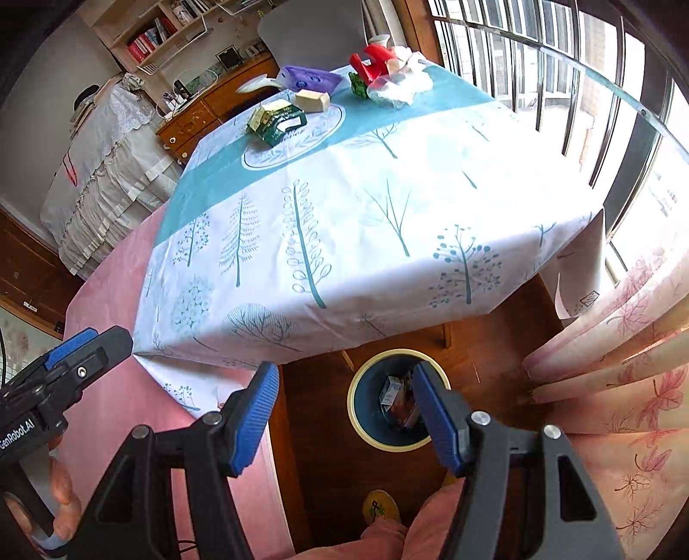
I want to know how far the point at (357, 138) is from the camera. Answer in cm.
Approx. 31.5 centimeters.
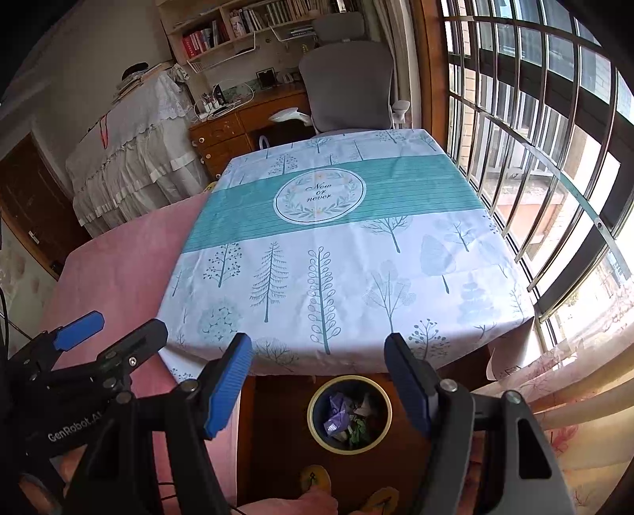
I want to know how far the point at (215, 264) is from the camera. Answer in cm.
Approx. 44.4 centimeters.
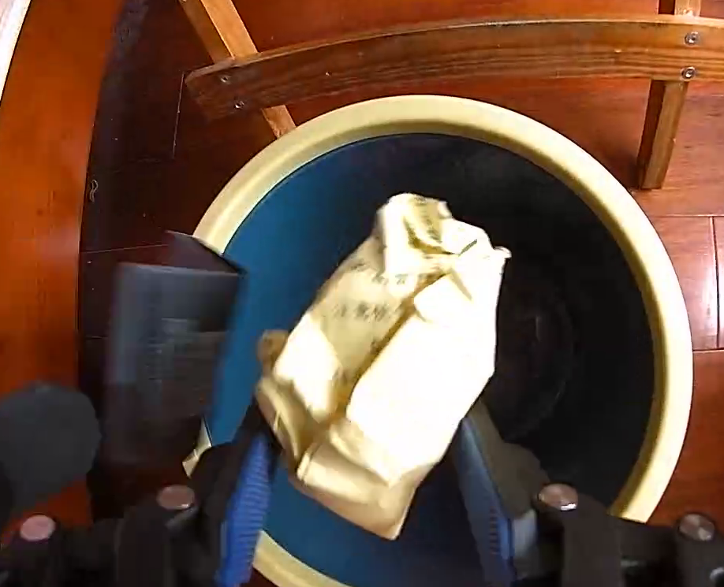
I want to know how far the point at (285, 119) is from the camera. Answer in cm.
Approx. 41.1 centimeters.
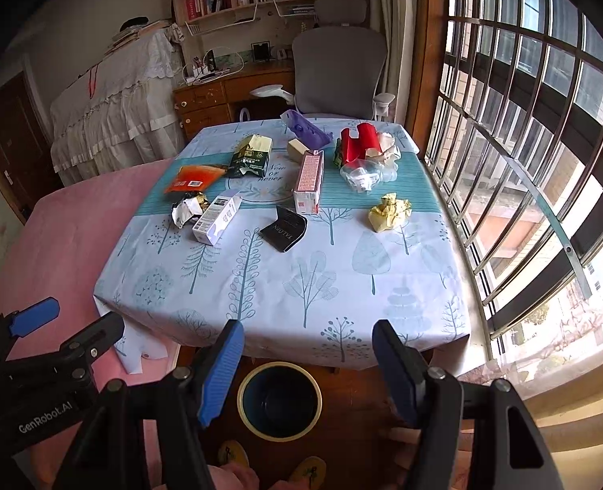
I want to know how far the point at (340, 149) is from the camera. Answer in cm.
Approx. 49.3 centimeters.
